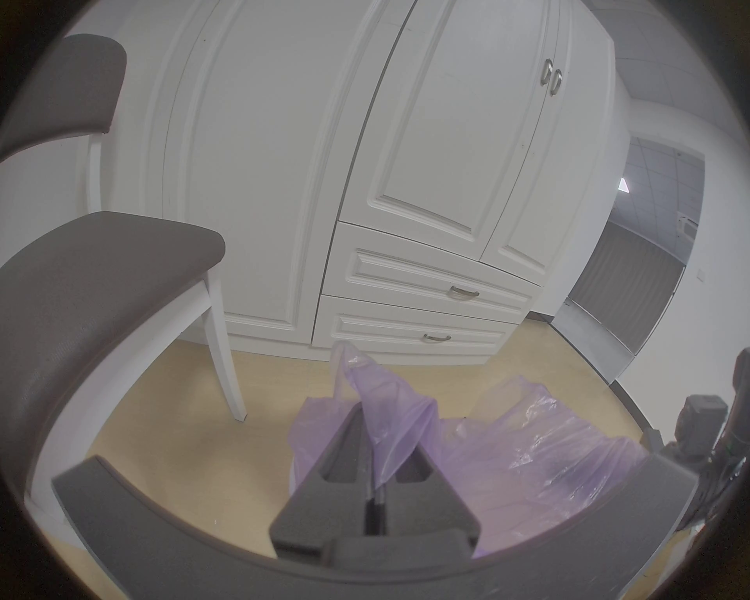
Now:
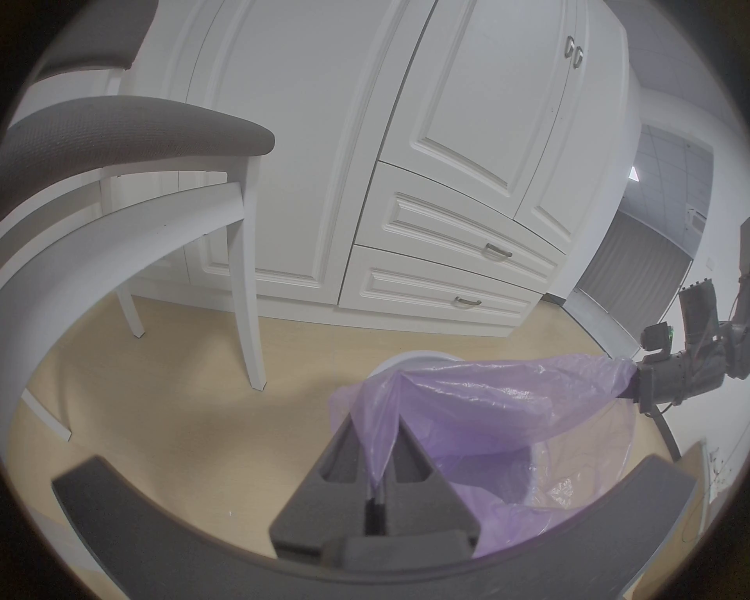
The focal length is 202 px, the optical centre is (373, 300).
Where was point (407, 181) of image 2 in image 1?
[367, 237]
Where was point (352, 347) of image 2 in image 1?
[325, 381]
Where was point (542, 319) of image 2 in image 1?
[525, 340]
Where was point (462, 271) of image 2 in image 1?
[428, 312]
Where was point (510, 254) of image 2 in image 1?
[477, 294]
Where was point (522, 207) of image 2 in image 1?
[488, 248]
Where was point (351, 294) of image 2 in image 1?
[323, 335]
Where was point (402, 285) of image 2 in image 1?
[370, 327]
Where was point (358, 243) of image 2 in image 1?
[324, 293]
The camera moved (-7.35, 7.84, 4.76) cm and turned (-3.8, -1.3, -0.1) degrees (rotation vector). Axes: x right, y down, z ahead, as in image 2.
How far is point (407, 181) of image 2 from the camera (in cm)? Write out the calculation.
Same point in image 1: (367, 237)
Lens distortion: too large to triangulate
Estimated depth ~ 37.6 cm
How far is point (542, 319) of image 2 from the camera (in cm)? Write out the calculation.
Same point in image 1: (525, 340)
Lens distortion: too large to triangulate
Estimated depth ~ 121.4 cm
